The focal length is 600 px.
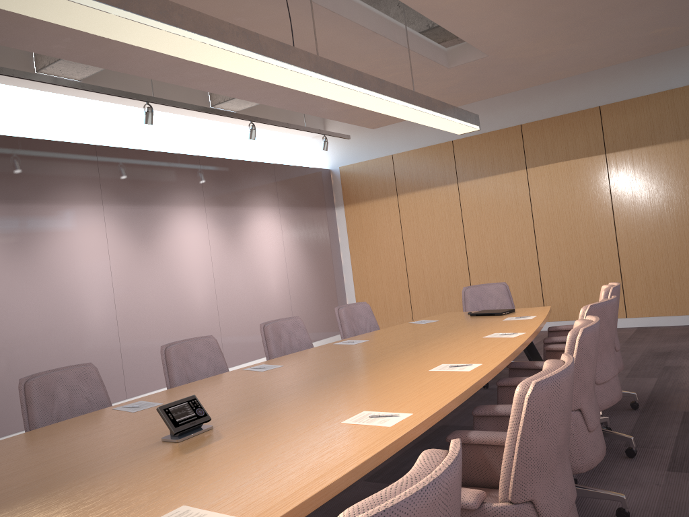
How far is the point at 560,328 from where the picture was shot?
4.85 metres

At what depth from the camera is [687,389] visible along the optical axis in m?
4.82

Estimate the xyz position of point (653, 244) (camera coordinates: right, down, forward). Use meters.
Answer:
(4.08, -0.18, 7.88)

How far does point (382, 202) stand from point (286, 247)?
6.15ft

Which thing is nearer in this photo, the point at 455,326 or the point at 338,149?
the point at 455,326

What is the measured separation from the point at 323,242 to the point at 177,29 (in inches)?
307

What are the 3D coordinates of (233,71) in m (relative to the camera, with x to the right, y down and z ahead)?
(-0.56, -0.95, 3.03)

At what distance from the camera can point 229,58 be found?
2.85 metres

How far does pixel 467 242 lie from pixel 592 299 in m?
2.01

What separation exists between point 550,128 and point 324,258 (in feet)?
13.6

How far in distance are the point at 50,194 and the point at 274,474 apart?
5477mm

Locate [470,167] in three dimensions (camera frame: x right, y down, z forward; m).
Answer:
(1.95, -1.41, 9.21)

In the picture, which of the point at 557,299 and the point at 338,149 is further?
the point at 338,149

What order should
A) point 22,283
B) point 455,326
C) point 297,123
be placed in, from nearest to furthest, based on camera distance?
point 455,326 < point 22,283 < point 297,123

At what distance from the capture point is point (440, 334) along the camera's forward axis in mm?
4362

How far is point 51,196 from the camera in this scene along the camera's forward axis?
20.6ft

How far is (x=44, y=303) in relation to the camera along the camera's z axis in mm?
6099

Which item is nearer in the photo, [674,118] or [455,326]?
[455,326]

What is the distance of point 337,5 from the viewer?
4.19 m

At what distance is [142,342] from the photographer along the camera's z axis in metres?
7.03

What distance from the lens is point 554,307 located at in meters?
8.64

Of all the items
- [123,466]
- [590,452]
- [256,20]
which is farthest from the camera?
[256,20]

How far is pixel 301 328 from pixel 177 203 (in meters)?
3.40
